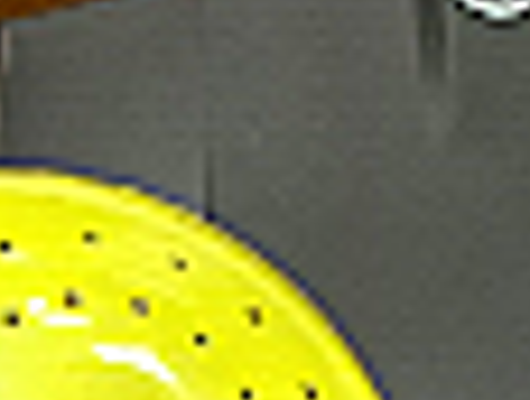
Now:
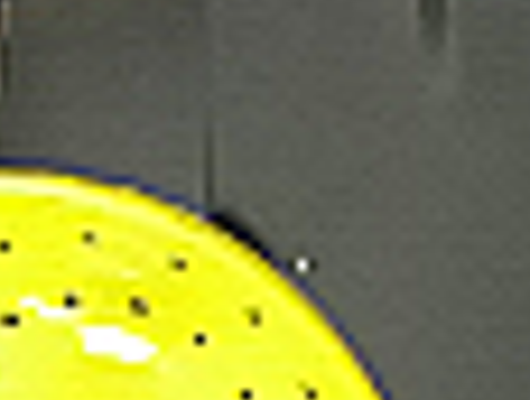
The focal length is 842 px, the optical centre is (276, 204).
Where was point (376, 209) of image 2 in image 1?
[375, 242]
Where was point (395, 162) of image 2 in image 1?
[394, 195]
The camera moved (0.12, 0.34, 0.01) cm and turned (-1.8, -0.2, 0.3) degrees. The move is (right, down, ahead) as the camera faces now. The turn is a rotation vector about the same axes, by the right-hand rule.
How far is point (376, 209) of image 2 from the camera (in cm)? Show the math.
In image 1: (375, 242)
Lens distortion: small
Without the rotation = (375, 242) rotated by (1.8, 0.2, -0.3) degrees = (378, 215)
Disparity in y = 215 − 209 = 6 px, too small to triangulate
Depth ≈ 43.7 cm
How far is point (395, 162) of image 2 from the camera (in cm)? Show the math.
In image 1: (394, 195)
Lens distortion: small
Without the rotation = (394, 195) rotated by (1.8, 0.2, -0.3) degrees = (397, 168)
Disparity in y = 168 − 162 = 6 px, too small to triangulate
Depth ≈ 43.9 cm
